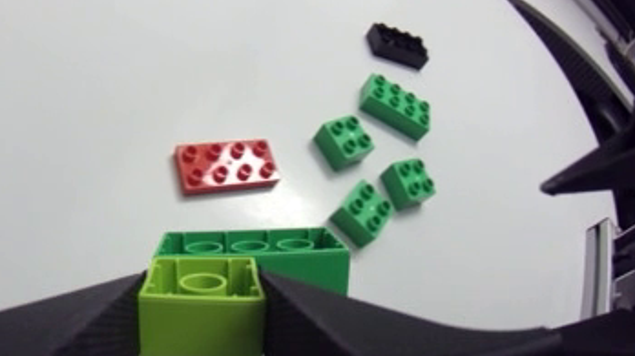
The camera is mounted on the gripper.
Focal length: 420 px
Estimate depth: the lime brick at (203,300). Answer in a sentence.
The lime brick at (203,300) is at a depth of 9.4 cm.
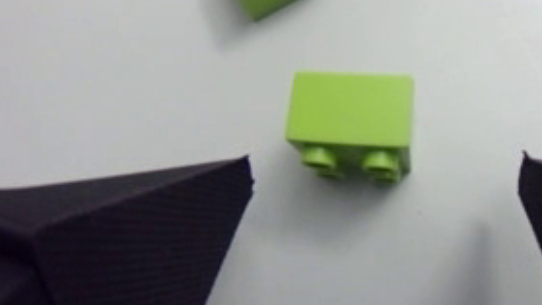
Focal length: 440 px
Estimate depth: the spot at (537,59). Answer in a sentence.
The spot at (537,59) is at a depth of 12.4 cm.
